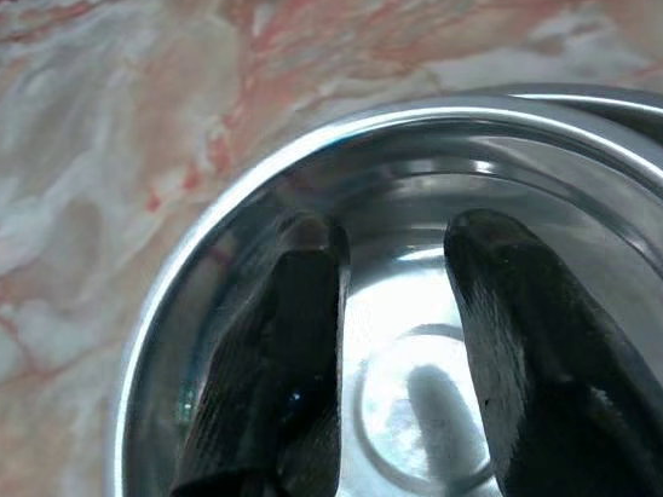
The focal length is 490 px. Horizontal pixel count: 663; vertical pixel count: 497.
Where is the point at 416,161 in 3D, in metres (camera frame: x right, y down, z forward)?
(0.026, -0.027, 0.148)

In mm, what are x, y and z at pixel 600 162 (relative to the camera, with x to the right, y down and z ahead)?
(67, -21, 119)

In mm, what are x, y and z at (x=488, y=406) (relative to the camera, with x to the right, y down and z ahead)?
(26, 26, 80)

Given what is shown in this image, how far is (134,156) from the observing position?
28.0 cm

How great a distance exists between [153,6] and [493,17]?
0.881ft

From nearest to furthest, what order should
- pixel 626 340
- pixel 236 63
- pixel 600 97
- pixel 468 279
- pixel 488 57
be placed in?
pixel 626 340 < pixel 468 279 < pixel 600 97 < pixel 488 57 < pixel 236 63

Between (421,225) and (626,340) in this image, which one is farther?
(421,225)

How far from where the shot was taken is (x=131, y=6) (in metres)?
0.381

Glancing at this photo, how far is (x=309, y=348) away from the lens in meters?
0.061

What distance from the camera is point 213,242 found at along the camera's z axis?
155mm

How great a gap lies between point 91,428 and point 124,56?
0.261 metres

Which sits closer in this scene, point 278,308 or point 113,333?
point 278,308

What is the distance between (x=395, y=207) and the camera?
15.8 centimetres

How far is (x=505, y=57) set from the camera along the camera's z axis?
20.7cm

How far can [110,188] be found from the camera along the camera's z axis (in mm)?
275

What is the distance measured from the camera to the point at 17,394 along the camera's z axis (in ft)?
0.743

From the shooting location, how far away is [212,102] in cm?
27.6

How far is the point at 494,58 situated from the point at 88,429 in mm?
234

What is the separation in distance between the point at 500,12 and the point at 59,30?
374 mm

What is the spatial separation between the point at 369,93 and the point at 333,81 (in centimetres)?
2.5

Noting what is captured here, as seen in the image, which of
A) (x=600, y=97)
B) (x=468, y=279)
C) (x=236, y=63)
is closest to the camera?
(x=468, y=279)

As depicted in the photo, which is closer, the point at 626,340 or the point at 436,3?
the point at 626,340

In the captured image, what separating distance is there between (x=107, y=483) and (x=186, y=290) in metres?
0.057
